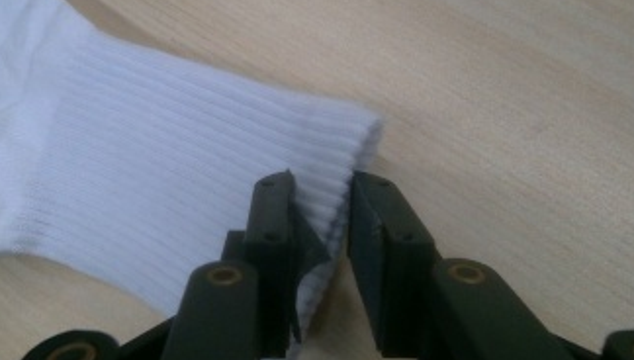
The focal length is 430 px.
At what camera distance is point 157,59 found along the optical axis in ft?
0.37

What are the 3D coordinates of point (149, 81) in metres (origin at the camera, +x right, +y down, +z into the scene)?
(-0.045, -0.027, 0.111)

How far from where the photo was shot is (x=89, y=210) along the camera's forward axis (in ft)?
0.37

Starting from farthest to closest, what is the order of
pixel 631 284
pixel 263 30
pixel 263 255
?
pixel 263 30
pixel 631 284
pixel 263 255

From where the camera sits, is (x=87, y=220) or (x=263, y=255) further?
(x=87, y=220)

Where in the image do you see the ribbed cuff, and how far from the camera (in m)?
(163, 169), 0.107 m

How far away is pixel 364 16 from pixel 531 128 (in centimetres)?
5.5

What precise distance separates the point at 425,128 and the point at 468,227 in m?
0.03

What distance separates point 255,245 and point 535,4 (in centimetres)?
10.0

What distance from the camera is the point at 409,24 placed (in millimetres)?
122

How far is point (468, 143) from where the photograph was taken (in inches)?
4.62

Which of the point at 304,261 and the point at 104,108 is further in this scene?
the point at 104,108

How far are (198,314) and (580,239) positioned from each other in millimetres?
97

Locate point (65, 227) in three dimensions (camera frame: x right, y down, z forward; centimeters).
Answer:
(-7.0, 1.3, 11.3)

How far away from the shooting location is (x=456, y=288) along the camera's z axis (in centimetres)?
6.6

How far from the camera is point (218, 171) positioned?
3.97 inches

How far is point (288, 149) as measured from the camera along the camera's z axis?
96mm

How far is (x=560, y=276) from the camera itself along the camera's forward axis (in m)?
0.11
